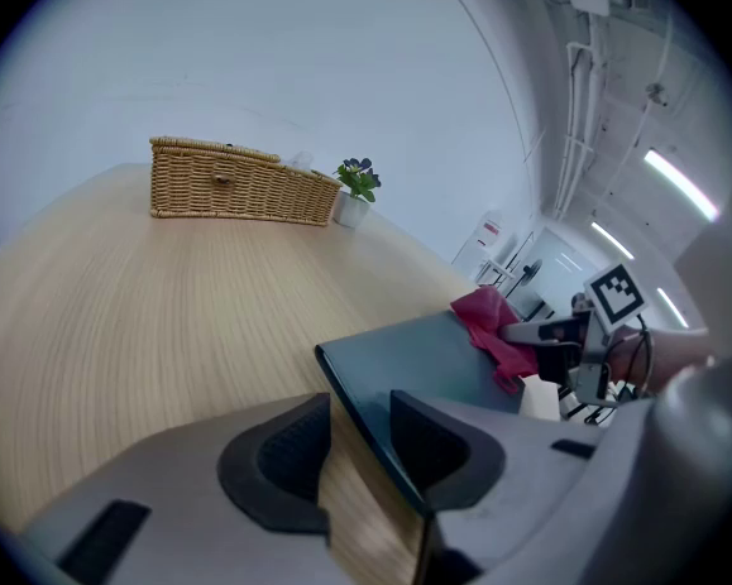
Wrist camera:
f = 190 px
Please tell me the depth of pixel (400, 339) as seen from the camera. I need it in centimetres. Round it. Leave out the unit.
17
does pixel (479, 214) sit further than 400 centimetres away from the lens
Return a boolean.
false
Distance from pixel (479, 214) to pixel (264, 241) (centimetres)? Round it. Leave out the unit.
231
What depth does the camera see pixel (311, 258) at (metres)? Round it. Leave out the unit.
0.24
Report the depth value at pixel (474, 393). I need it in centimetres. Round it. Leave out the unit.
14
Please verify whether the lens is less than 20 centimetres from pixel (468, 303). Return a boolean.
false
